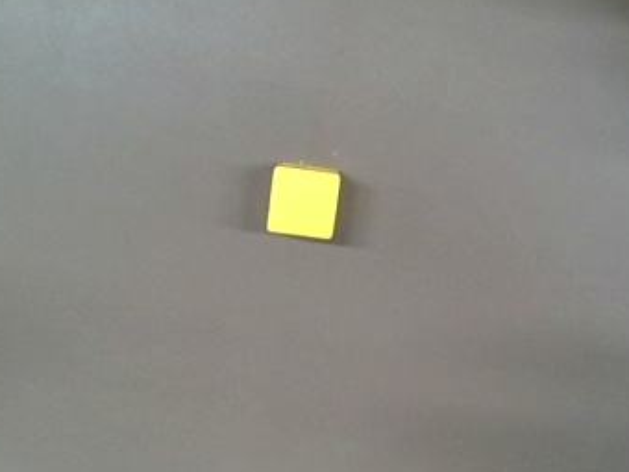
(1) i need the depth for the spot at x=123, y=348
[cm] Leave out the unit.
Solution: 61.1
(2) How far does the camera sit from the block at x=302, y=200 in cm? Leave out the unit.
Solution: 53.5
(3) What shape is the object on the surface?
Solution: Square with rounded corners
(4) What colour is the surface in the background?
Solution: The surface is grey.
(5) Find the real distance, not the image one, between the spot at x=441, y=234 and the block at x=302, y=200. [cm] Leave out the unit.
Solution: 12.3
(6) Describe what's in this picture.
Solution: A single yellow square block with rounded corners sits on a plain grey surface.
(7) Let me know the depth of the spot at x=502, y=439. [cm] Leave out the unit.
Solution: 60.2
